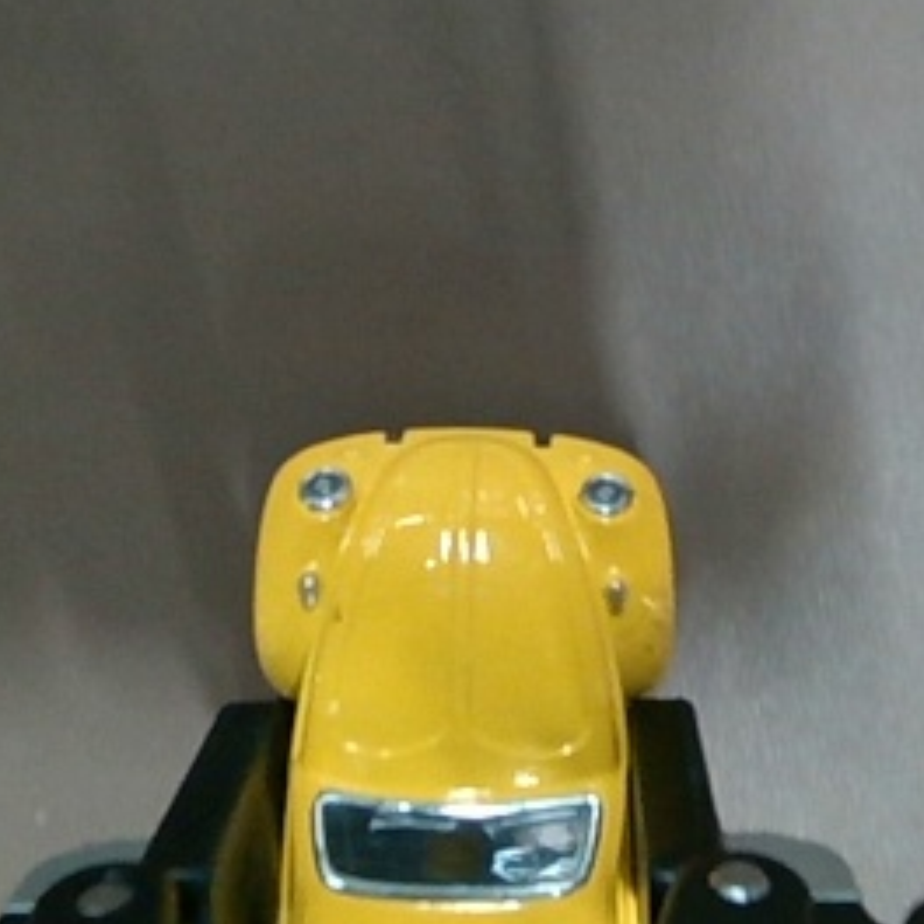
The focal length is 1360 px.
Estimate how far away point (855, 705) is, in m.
0.169
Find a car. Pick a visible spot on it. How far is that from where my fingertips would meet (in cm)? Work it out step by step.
Where the fingertips would meet: pixel (458, 764), depth ≈ 16.4 cm
Car: pixel (456, 582), depth ≈ 14.1 cm
Ahead = object depth - fingertip depth = 14.1 - 16.4 = -2.3 cm
Right of the fingertips ≈ 0.1 cm
Down from the fingertips ≈ -2.7 cm
Straight-line distance = sqrt(ahead^2 + right^2 + down^2) = sqrt((-2.3)^2 + 0.1^2 + (-2.7)^2) = 3.5 cm
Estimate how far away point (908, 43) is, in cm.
15.8
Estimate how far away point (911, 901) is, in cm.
17.6
